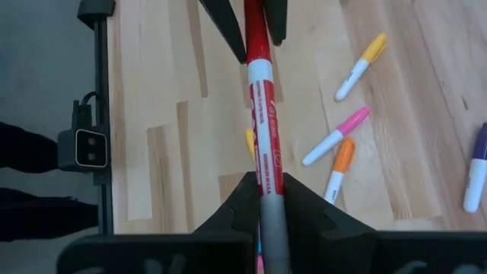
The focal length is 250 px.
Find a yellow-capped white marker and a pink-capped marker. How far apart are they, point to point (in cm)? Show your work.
Yellow-capped white marker: pixel (376, 48), depth ≈ 27.1 cm
Pink-capped marker: pixel (355, 119), depth ≈ 26.0 cm
Gap in the image plane ≈ 8.4 cm
Depth gap = 27.1 - 26.0 = 1.1 cm
Straight-line distance = √(gap in the image plane² + depth gap²) = √(8.4² + 1.1²) = 8.5 cm
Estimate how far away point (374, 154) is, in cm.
26.1
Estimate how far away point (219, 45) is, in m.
0.320
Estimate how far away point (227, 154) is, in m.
0.293
